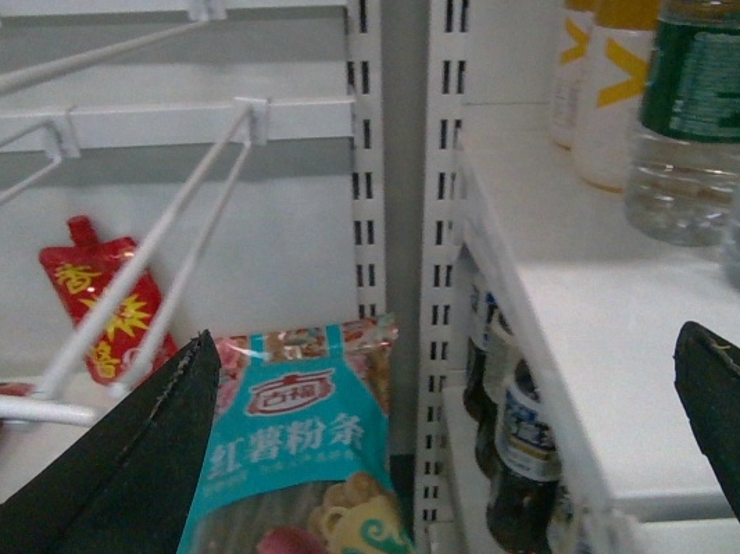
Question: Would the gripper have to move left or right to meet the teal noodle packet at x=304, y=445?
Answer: My answer: left.

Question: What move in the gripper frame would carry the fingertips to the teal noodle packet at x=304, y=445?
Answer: You'd move 2.9 inches left, 11.3 inches down and 8.4 inches forward.

